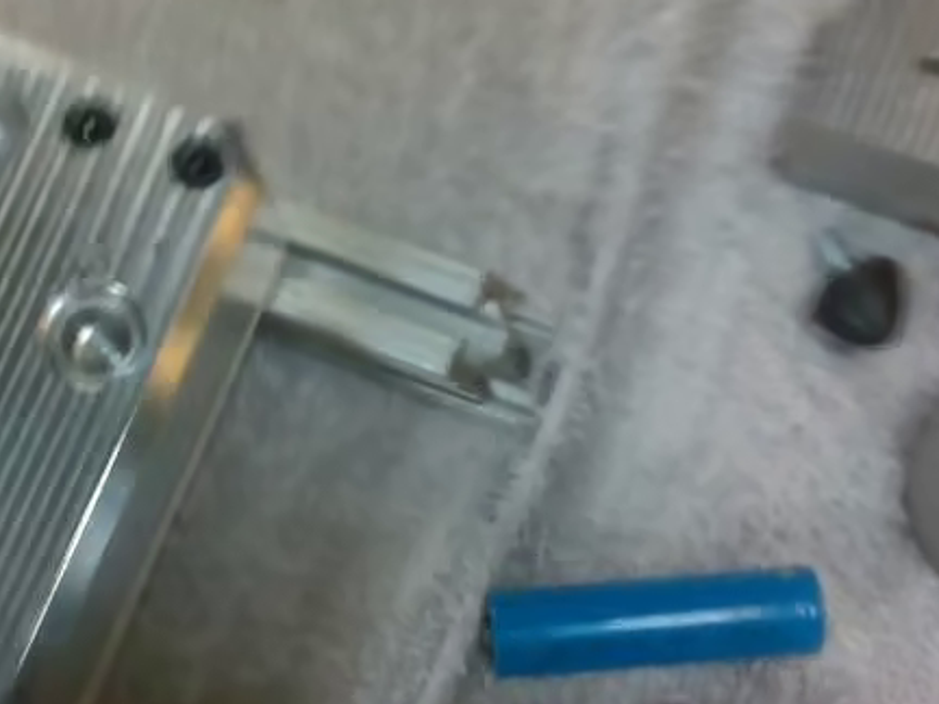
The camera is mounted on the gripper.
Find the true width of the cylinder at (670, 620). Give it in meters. 0.017 m
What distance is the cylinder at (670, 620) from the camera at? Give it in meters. 0.252 m
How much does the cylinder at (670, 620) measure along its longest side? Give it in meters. 0.064 m
